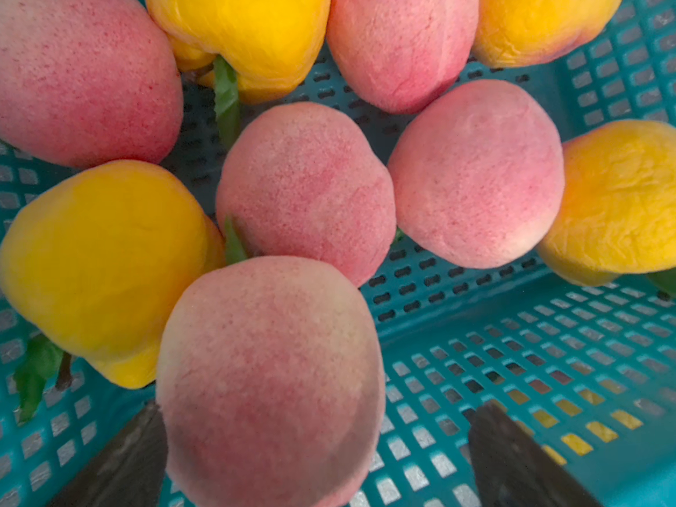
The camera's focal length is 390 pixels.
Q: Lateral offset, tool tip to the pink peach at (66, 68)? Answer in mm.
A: left: 81 mm
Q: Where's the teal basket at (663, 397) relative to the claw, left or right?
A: right
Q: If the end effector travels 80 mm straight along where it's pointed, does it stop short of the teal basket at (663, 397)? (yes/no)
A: no
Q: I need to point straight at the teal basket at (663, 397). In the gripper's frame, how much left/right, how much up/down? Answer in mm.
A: right: 124 mm / down: 33 mm
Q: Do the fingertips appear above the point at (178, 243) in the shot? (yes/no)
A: no
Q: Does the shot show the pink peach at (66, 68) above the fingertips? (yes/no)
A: yes
